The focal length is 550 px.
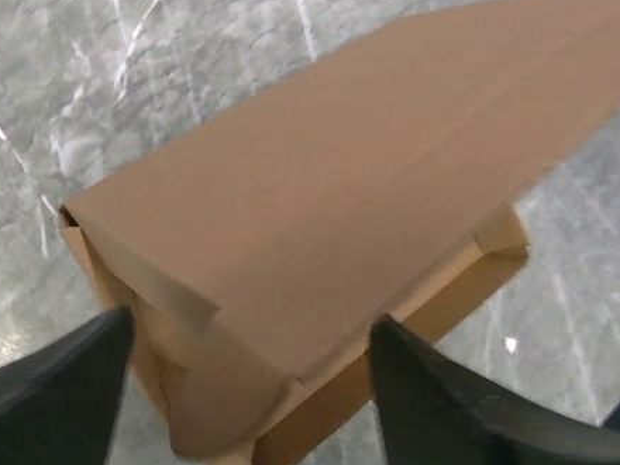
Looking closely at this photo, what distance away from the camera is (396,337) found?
0.12m

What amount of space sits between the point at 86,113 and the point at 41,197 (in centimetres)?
4.8

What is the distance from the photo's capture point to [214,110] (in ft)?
0.96

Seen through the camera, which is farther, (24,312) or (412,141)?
(24,312)

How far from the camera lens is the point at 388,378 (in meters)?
0.12

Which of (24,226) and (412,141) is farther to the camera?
(24,226)

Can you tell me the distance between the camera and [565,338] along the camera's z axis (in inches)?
13.39

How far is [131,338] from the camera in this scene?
0.477ft

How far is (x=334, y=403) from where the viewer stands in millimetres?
267

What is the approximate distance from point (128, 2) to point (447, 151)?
0.21 m

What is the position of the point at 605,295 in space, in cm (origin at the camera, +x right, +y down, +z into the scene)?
(18.6, 4.0, 35.9)

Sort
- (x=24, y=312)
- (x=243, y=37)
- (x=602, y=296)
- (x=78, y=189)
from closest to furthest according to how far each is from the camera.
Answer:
(x=24, y=312) < (x=78, y=189) < (x=243, y=37) < (x=602, y=296)

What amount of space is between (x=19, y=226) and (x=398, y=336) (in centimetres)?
19.5

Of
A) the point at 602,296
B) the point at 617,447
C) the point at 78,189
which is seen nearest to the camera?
the point at 617,447

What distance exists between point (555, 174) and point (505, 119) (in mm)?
225

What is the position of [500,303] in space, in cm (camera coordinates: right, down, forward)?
(11.1, 4.2, 32.9)

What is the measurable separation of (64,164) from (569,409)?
0.31 m

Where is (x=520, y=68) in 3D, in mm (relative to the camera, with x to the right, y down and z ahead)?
(70, -55, 191)

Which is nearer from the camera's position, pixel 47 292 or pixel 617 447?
pixel 617 447

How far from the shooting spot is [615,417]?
0.34 meters

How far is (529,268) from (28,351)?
0.28 meters

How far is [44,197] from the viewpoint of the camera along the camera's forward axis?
0.25 metres

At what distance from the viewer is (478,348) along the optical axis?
31.6cm
